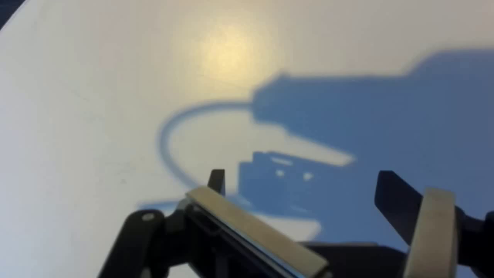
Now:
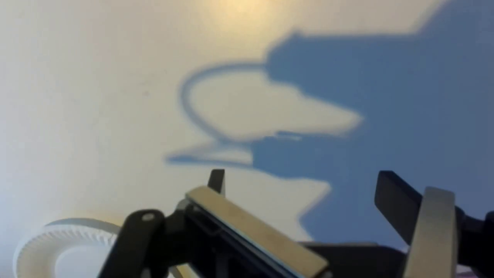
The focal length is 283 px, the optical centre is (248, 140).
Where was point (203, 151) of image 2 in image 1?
hidden
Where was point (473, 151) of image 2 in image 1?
hidden
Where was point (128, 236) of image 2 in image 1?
on the gripper
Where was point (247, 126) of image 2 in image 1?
hidden
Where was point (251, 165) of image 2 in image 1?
hidden
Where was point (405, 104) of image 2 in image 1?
hidden
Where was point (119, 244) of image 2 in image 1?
on the gripper
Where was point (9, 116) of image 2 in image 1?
out of view
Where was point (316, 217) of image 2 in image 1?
out of view
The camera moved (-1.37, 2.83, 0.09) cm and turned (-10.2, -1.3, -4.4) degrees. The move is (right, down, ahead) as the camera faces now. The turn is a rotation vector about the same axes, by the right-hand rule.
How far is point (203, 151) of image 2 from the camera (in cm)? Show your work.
In image 1: hidden, so can't triangulate
Depth by eye ≈ 26.9 cm
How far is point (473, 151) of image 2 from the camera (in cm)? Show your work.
In image 1: hidden, so can't triangulate
Depth by eye ≈ 22.5 cm
